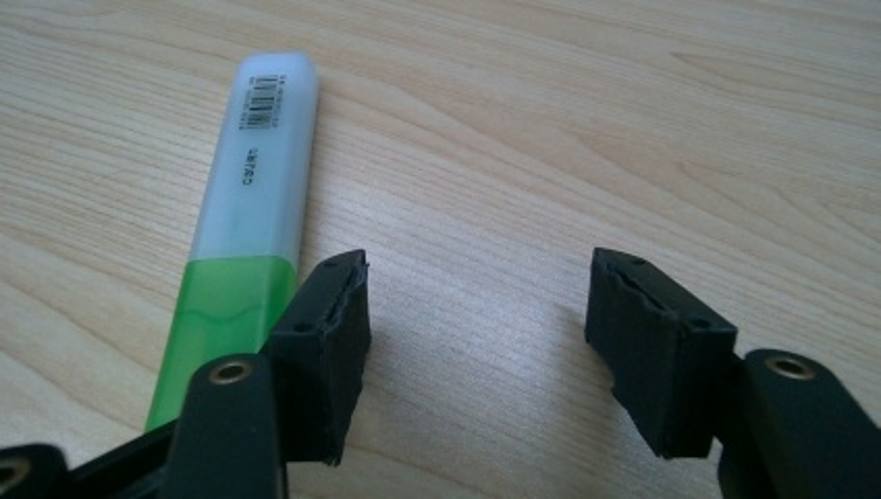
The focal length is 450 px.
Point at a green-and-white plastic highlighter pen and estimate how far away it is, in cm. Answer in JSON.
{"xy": [239, 275], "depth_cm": 10.3}
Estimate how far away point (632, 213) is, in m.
0.130
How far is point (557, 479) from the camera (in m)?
0.094
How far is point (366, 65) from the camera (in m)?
0.164
